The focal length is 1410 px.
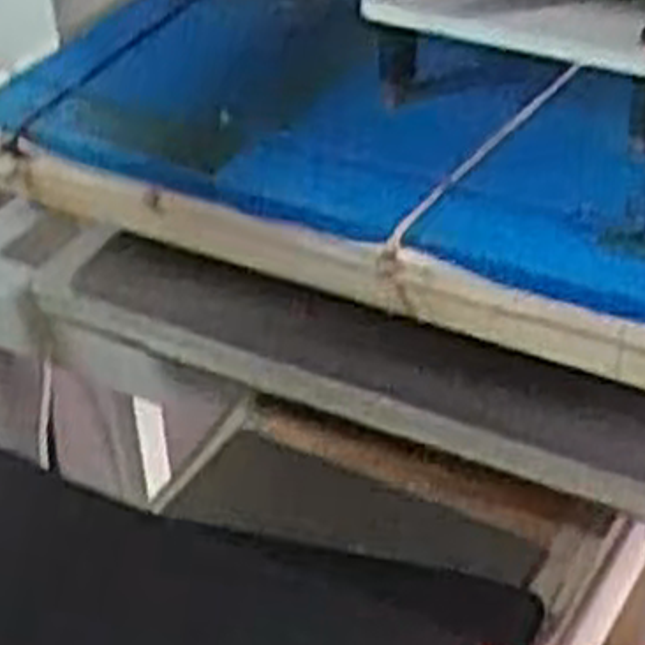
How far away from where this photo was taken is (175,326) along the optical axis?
2.899 ft

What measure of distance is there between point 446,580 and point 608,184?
23.6 centimetres

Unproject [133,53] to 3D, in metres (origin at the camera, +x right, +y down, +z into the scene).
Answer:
(-0.121, -0.172, 0.892)

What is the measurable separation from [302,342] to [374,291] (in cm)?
11.4

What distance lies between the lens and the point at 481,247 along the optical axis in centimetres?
69.9

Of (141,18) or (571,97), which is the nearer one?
(571,97)

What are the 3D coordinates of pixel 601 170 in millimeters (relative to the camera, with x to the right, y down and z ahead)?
(144, -79, 729)

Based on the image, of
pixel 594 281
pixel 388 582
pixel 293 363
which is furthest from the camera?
pixel 293 363

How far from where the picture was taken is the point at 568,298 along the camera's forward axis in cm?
67.9

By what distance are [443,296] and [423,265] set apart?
0.066 ft

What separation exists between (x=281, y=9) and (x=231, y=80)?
0.08 m

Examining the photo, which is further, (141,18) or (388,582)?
(141,18)

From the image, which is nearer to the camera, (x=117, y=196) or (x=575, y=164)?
(x=575, y=164)

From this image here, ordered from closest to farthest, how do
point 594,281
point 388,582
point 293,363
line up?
point 594,281
point 388,582
point 293,363

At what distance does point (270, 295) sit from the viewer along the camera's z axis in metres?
0.85

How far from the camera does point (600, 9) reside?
2.403 ft

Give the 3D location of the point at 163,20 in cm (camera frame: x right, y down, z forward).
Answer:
(-10.4, -19.8, 91.3)

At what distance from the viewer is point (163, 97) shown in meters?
0.85

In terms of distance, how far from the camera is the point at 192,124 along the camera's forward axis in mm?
815

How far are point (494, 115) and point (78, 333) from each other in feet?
1.03

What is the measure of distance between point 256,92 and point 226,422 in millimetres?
234

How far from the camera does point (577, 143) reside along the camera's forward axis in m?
0.75

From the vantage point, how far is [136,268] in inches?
34.90
